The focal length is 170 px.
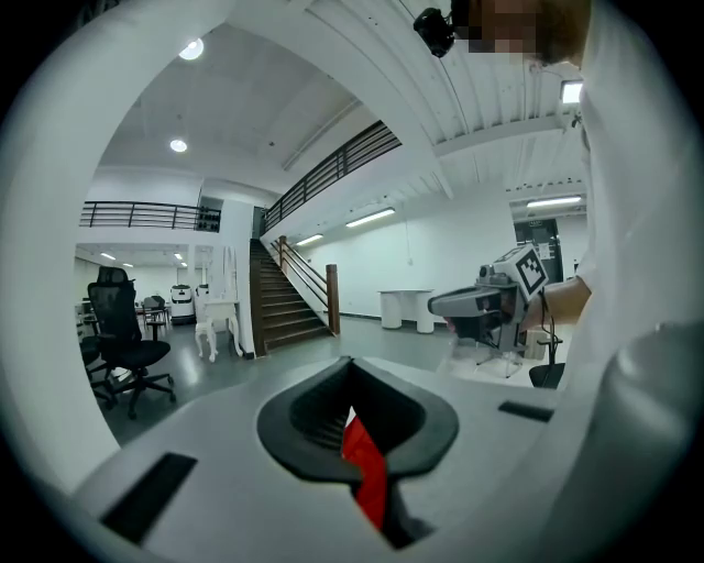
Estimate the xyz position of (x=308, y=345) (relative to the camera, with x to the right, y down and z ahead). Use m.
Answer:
(-0.646, 1.036, 2.416)

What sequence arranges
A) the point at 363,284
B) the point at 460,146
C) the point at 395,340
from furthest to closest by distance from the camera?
the point at 363,284 → the point at 395,340 → the point at 460,146

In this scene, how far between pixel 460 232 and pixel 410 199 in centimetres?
128.7

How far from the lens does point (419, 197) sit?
124.66 inches

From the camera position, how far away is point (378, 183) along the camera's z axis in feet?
7.735

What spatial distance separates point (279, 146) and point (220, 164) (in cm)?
218.3

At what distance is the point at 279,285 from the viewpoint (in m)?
3.648

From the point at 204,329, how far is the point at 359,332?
2498 millimetres

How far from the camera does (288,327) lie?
8.679 ft

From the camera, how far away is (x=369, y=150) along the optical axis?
99.29 inches

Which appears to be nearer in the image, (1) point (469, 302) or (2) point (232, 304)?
(1) point (469, 302)

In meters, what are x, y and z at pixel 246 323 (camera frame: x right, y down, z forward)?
(-1.319, 0.577, 1.884)

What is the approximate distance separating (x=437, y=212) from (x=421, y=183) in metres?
0.674

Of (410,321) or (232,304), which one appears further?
(410,321)

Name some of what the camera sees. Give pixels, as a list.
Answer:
- red cloth [365,467]

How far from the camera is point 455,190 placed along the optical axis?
2668mm

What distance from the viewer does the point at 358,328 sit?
11.020ft

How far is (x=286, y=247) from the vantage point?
4.416 metres
